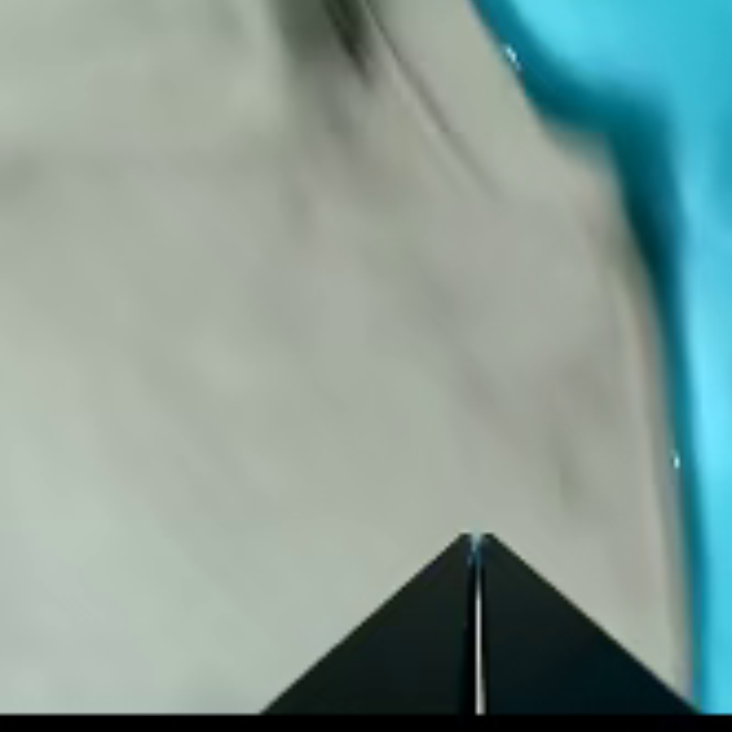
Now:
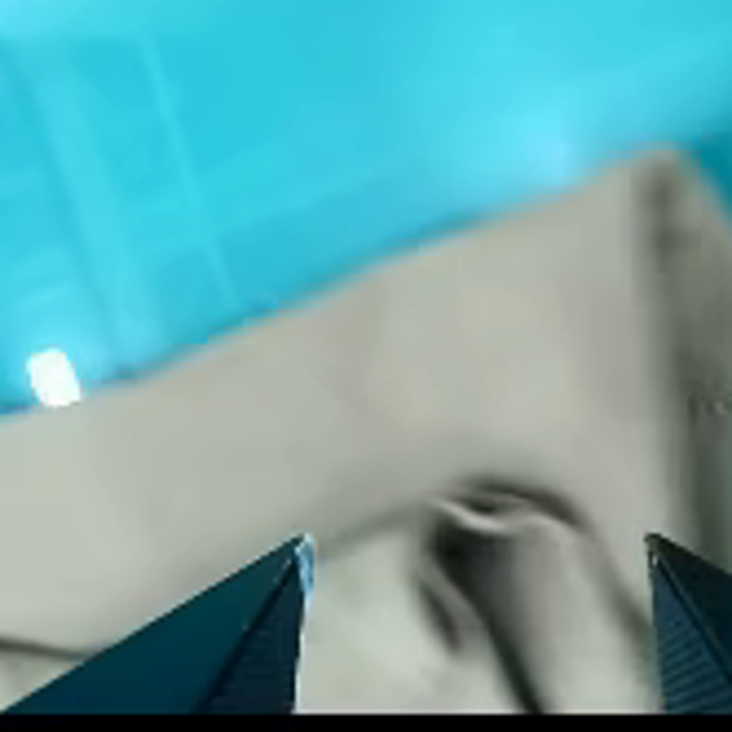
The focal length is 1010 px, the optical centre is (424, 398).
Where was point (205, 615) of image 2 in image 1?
on the gripper
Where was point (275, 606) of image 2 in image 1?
on the gripper
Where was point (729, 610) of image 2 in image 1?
on the gripper
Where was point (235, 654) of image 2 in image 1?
on the gripper
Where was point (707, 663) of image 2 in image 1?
on the gripper
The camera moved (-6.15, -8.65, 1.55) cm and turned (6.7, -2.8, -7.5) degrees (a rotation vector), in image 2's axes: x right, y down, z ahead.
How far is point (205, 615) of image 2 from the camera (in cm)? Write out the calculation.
Match in image 1: it moves with the camera, so can't triangulate
Estimated depth ≈ 13.4 cm
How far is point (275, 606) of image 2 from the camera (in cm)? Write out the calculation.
Match in image 1: it moves with the camera, so can't triangulate
Estimated depth ≈ 14.4 cm
